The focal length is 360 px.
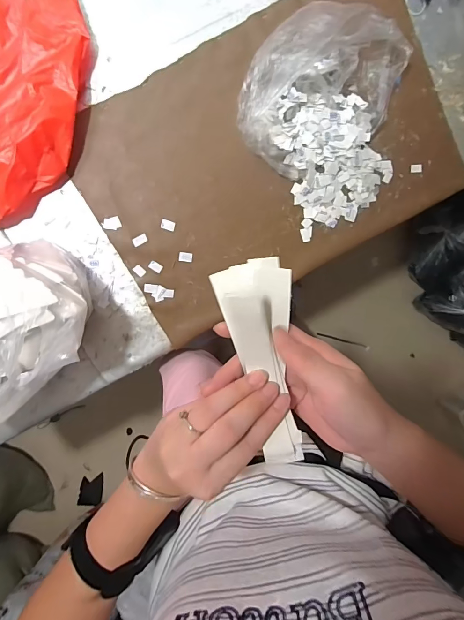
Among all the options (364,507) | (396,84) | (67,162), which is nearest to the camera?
(364,507)

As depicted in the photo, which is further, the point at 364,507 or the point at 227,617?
the point at 364,507

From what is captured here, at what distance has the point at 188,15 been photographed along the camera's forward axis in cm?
60.0

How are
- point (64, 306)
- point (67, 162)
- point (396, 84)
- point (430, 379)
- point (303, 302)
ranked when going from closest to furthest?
point (64, 306) < point (67, 162) < point (396, 84) < point (303, 302) < point (430, 379)

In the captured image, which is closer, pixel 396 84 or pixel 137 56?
pixel 137 56

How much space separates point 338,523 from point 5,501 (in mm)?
1370

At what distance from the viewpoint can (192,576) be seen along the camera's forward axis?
293 mm

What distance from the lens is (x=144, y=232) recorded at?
65.1 centimetres

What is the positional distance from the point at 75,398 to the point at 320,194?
614mm

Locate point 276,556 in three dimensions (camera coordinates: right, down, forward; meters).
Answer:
(0.034, 0.190, 0.288)

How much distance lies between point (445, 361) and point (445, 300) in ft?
1.18

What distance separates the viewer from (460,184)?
2.311 ft

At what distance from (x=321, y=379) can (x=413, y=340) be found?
147.6 centimetres

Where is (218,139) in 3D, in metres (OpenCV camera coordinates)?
(-0.026, -0.322, 0.648)

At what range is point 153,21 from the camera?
0.60m

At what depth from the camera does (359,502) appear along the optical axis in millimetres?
353

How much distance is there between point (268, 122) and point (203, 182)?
16.2 centimetres

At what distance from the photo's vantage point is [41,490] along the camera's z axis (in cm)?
138.7

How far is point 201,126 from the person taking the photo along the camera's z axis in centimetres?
64.1

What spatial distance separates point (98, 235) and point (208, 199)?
21.6 centimetres

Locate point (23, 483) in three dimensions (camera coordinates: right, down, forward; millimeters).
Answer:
(-752, 619, 1313)

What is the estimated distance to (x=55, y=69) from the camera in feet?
1.82
